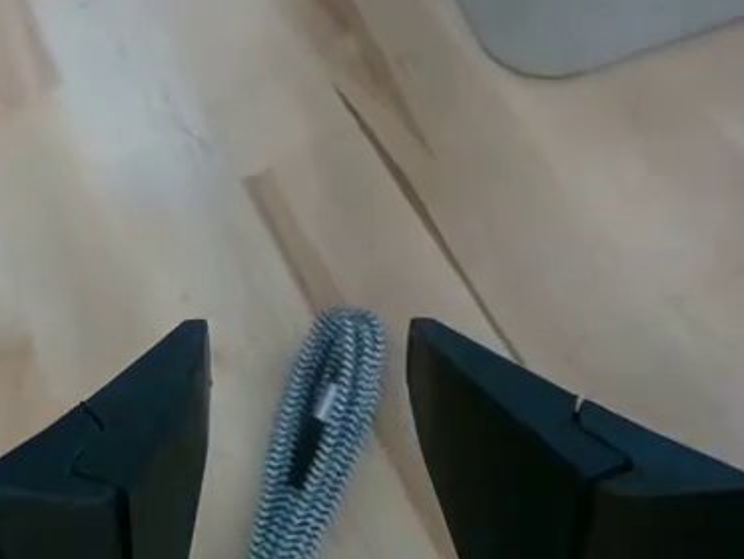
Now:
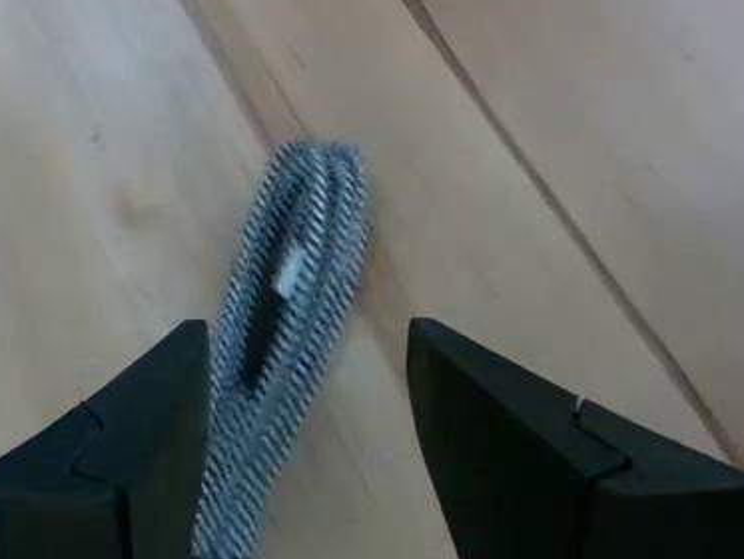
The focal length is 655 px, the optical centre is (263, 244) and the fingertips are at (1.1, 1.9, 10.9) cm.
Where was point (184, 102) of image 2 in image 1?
[250, 273]
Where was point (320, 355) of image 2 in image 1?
[347, 465]
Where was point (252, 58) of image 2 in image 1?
[301, 241]
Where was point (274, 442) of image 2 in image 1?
[313, 527]
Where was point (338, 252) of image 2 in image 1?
[361, 391]
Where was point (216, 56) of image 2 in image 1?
[274, 238]
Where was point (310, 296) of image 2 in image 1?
[340, 421]
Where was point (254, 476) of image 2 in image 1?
[299, 556]
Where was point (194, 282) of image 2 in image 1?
[255, 409]
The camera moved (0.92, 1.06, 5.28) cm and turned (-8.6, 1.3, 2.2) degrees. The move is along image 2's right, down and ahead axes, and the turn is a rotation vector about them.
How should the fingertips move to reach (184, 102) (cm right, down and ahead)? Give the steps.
Same point in image 1: (250, 273)
Lens distortion: small
Without the rotation = (250, 273) rotated by (8.6, -1.3, -2.2) degrees = (234, 175)
Disparity in y = 175 − 102 = 73 px
Pixels from centre = 175 − 244 = -69 px
Depth = (focal length × move down − pixels from centre × move ahead) / disparity = (655 × 1.06 − (-69) × 5.28) / 73 = (694.3 − (-364.32)) / 73 = 1058.62 / 73 = 14.5 cm
Right of the camera = (x − centre x) × depth / focal length = (184 − 263) × 14.5 / 655 = -1.7 cm
Down from the camera = (y − centre y) × depth / focal length = (102 − 244) × 14.5 / 655 = -3.1 cm
Offset = (right, down, depth) − fingertips = (-1.7, -3.1, 14.5) − (1.1, 1.9, 10.9) = (-2.8, -5.0, 3.6) cm
Between the fingers? no
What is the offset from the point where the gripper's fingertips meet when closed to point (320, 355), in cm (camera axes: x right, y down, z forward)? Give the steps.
Same point in image 1: (347, 465)
Lens distortion: small, but the point shifts too little to triangulate reliably
Depth ≈ 12.4 cm
Right of the camera = (x − centre x) × depth / focal length = (320 − 263) × 12.4 / 655 = 1.1 cm
Down from the camera = (y − centre y) × depth / focal length = (355 − 244) × 12.4 / 655 = 2.1 cm
Offset = (right, down, depth) − fingertips = (1.1, 2.1, 12.4) − (1.1, 1.9, 10.9) = (0.0, 0.2, 1.5) cm
Between the fingers? maybe
